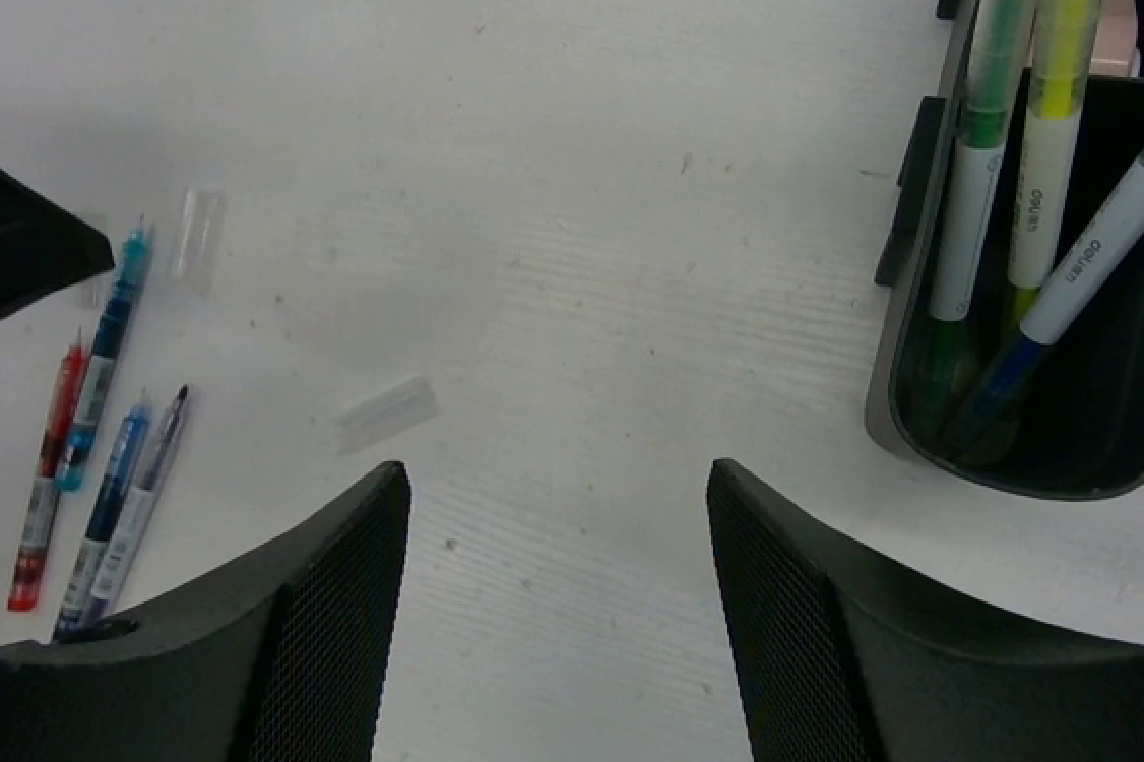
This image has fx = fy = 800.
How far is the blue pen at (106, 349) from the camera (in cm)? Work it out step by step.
True size ≈ 11.7 cm
Edge pixels: (63, 491), (143, 231)
Apparent size = √((143 − 63)² + (491 − 231)²) = 272 px
Depth = focal length × true size / apparent size = 800 × 11.7 / 272 = 34.4 cm
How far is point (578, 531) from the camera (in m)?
0.278
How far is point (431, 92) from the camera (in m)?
0.315
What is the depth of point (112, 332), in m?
0.341
